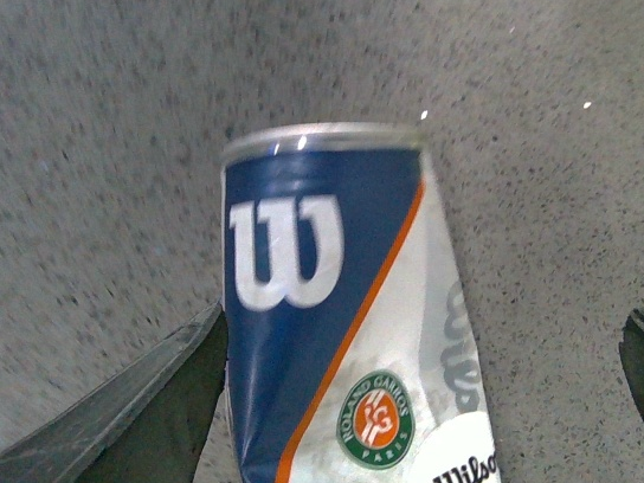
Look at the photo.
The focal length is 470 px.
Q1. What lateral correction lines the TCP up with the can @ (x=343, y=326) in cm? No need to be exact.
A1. 2 cm to the left.

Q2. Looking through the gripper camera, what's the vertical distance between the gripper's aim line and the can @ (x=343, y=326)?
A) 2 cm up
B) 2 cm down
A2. B

